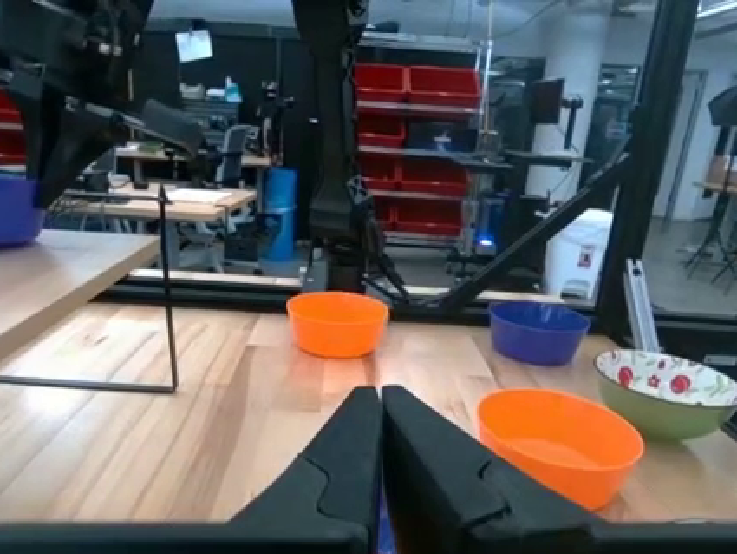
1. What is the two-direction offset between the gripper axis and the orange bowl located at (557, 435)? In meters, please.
Right: 0.178 m, then down: 0.197 m
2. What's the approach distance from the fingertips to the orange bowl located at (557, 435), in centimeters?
Roughly 31.4 cm
